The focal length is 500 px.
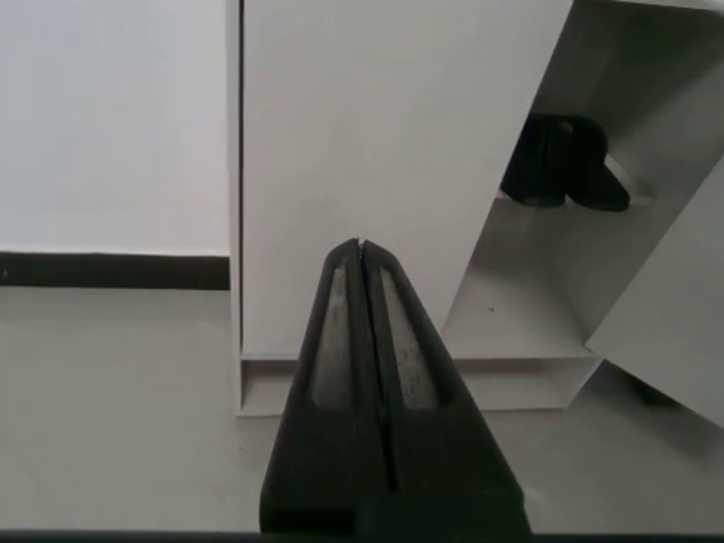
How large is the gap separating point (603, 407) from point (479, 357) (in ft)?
0.882

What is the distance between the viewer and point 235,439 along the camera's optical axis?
0.621m

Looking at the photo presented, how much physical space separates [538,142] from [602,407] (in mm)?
420

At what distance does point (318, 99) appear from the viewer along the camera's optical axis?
0.359 m

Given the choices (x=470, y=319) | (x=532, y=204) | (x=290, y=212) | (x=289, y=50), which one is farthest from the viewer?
(x=470, y=319)

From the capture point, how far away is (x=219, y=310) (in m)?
0.762

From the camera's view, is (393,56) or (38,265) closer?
(393,56)

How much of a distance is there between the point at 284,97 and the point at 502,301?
461 mm

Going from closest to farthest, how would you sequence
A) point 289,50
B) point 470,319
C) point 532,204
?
1. point 289,50
2. point 532,204
3. point 470,319

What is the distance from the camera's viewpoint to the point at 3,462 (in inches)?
21.60

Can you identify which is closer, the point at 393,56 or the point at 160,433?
the point at 393,56

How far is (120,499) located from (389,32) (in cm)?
55.5

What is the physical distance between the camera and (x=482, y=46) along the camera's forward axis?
36.1cm

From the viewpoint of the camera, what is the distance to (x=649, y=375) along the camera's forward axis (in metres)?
0.622

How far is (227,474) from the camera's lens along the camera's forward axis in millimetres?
586

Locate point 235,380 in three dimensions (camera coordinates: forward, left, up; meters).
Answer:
(0.559, 0.148, -0.126)

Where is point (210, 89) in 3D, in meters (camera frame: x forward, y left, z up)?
(0.605, 0.189, 0.225)

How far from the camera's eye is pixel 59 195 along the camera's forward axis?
0.661m

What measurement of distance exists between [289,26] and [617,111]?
0.489 metres

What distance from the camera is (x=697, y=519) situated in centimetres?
66.7

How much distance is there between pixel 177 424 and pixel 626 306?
1.871 feet

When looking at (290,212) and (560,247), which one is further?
(560,247)

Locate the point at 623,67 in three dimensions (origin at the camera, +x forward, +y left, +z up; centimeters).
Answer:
(63.8, -31.8, 25.0)
